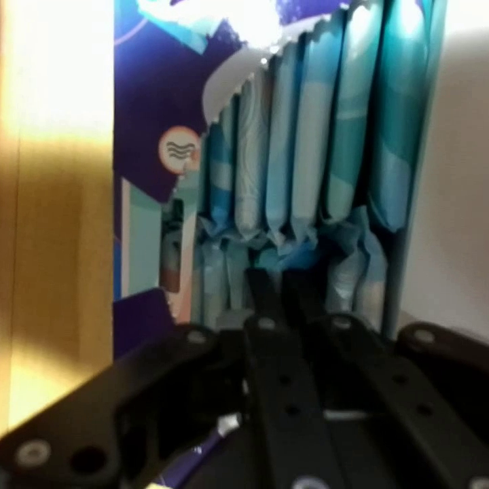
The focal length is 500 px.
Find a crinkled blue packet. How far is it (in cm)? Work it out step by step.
Pixel: (255, 99)
Endpoints: (246, 238), (256, 71)
Apparent span = sqrt((256 - 246)^2 + (238 - 71)^2) = 167 px
Physical span: about 5.3 cm
Depth = focal length * physical span / apparent span = 500 * 5.3 / 167 = 15.9 cm
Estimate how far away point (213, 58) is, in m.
0.14
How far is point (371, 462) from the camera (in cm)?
8.5
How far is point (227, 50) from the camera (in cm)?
14.3
